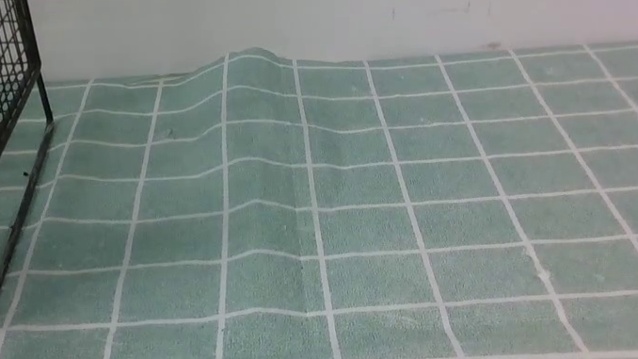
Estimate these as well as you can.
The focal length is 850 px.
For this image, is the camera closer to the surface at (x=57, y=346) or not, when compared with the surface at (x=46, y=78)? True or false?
true
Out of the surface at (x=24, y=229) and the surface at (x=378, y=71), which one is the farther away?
the surface at (x=378, y=71)
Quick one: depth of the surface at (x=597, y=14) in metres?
0.61 metres
